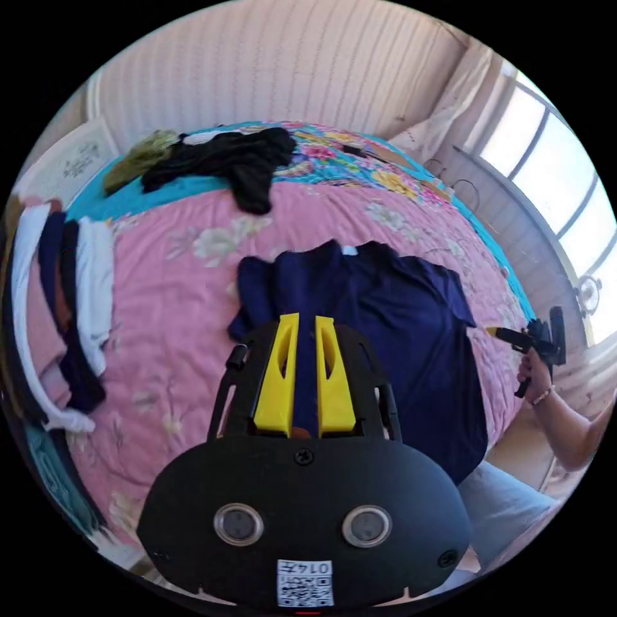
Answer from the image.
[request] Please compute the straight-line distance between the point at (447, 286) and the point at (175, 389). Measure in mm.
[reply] ~596mm.
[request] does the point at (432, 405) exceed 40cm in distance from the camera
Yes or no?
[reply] No.
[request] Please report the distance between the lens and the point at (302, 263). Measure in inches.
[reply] ~12.5in.
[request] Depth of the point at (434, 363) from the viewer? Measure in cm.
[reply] ~28.6cm.
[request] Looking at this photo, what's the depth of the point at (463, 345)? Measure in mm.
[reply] ~302mm.
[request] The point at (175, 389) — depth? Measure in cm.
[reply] ~19.8cm.
